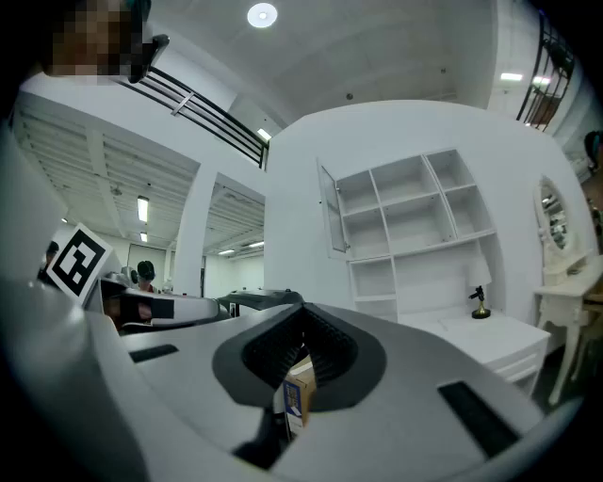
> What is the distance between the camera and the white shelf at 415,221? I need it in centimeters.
97.8cm
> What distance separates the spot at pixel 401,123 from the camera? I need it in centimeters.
118.8cm
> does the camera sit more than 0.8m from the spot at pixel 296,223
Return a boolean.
true
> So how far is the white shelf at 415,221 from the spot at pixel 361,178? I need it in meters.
0.580m
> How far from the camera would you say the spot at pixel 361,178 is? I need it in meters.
1.129m
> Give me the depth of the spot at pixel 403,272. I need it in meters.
0.951m
